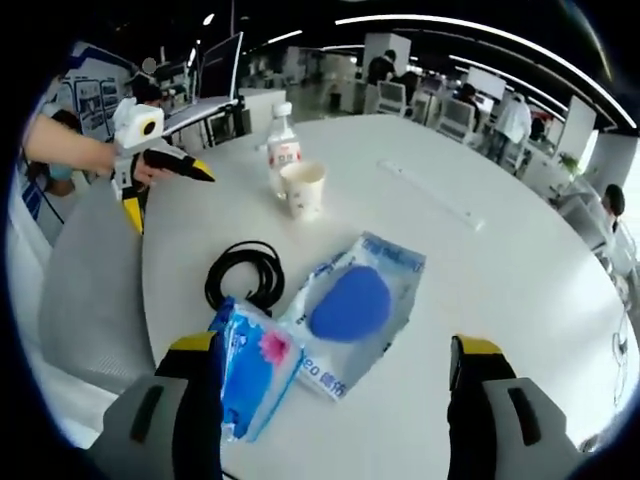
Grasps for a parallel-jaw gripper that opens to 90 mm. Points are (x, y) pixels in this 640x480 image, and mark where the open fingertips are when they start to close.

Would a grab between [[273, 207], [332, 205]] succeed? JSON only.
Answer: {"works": false, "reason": "slips"}

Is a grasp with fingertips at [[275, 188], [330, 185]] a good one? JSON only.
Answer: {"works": true}

